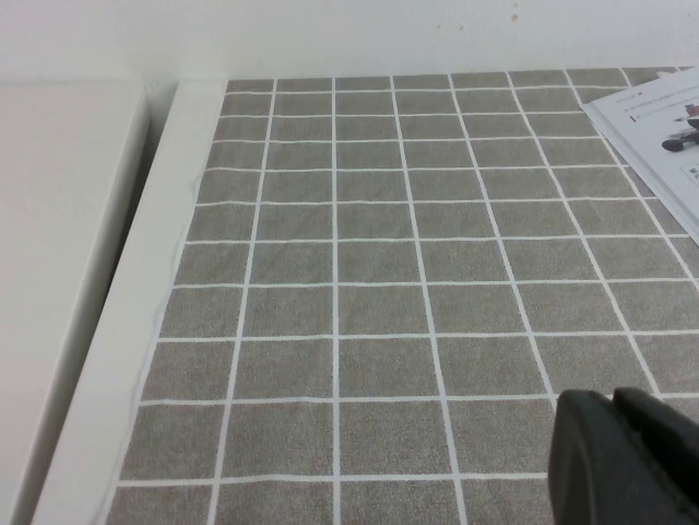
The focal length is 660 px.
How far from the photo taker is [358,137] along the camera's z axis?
1.580ft

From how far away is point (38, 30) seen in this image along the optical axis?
522mm

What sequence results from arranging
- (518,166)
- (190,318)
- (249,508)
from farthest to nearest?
(518,166) → (190,318) → (249,508)

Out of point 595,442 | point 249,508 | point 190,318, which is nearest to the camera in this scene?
point 595,442

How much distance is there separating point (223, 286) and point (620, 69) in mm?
398

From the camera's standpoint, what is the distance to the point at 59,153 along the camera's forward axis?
468 mm

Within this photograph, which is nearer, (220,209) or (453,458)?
(453,458)

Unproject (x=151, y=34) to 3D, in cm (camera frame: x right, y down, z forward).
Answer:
(-15.4, -18.9, 52.9)

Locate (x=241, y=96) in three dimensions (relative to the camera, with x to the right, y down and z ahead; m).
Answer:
(-0.083, -0.141, 0.534)

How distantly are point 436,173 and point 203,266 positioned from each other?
169 millimetres

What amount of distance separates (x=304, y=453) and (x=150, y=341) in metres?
0.10

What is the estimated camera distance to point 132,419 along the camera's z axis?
0.976ft

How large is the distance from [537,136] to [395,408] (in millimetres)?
269

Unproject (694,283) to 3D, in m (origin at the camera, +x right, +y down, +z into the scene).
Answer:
(0.185, 0.006, 0.353)

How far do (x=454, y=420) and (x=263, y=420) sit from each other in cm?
8.5

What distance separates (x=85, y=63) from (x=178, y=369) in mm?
340

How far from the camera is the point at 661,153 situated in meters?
0.45

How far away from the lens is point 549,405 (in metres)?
0.30

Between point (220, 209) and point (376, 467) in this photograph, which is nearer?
point (376, 467)

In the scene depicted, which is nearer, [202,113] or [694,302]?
[694,302]

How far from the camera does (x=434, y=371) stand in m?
0.31

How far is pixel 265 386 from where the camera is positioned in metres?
0.31

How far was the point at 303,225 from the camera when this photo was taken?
0.40 meters
